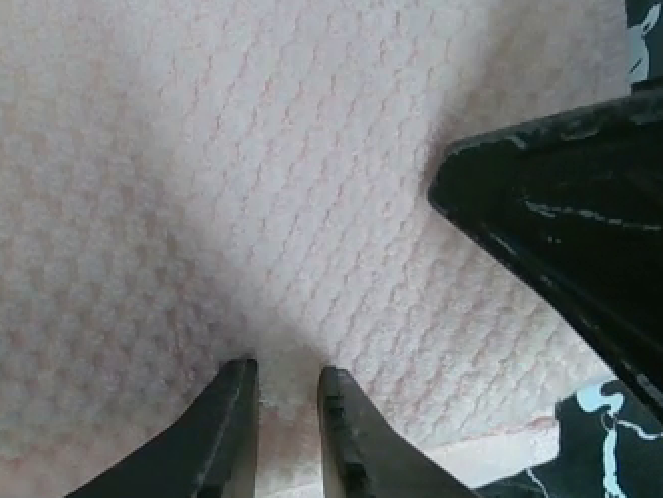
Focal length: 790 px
side-to-side offset of the cloth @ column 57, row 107 from fingertips
1) 37 mm to the left
2) 37 mm to the right

1

Measured only along the gripper's pointing direction, how far away from the fingertips is the cloth?

21 mm

